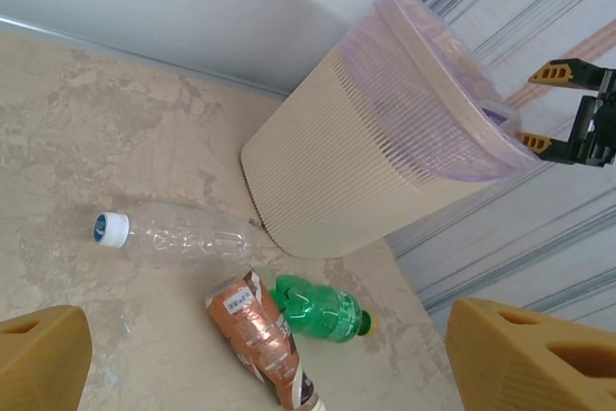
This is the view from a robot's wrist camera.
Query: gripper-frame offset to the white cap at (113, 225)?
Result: Left 13.2 cm / down 14.5 cm / forward 24.8 cm.
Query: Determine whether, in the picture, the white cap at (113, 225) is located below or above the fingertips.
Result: Above.
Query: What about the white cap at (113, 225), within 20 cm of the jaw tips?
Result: No.
